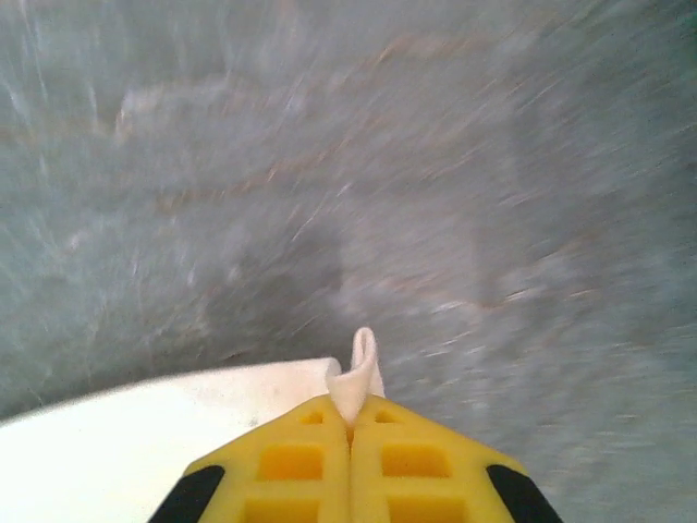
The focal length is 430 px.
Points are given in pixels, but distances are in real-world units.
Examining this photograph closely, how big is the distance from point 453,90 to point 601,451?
0.134 meters

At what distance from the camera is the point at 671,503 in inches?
5.92

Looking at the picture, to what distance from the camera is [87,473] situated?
119mm

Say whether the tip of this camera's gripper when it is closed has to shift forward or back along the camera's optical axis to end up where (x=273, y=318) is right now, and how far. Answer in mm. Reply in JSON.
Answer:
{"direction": "forward", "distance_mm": 38}

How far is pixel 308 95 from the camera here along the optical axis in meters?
0.134

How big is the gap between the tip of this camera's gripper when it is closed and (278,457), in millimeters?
26

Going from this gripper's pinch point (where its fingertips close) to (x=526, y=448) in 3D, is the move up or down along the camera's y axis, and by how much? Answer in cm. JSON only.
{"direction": "down", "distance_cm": 2.9}

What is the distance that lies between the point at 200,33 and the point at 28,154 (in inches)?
2.42

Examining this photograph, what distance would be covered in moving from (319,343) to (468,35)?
0.113m

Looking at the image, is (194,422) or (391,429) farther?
(194,422)

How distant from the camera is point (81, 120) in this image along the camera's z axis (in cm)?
12.4

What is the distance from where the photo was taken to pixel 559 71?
146 millimetres

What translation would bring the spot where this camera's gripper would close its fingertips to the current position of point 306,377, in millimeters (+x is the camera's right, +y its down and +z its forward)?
(-14, 1, 34)

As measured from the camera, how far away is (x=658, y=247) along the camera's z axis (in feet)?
0.494

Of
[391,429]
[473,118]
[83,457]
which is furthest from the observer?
[473,118]

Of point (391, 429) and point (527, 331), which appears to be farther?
point (527, 331)

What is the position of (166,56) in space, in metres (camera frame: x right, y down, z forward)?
(-0.057, -0.061, 0.128)

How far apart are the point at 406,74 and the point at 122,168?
0.093 meters

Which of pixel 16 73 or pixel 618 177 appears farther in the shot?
pixel 618 177

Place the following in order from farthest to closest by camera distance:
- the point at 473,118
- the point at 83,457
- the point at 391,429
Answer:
the point at 473,118
the point at 83,457
the point at 391,429

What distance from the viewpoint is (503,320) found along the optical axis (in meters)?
0.142

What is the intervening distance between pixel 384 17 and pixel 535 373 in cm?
12.8

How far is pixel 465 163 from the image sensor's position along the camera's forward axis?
14.1 cm

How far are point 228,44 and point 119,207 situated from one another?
60mm

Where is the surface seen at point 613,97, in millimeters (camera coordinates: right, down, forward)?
(92, -57, 149)

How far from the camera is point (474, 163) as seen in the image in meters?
0.141

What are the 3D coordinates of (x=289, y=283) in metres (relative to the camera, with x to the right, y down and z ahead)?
(-0.020, 0.008, 0.132)
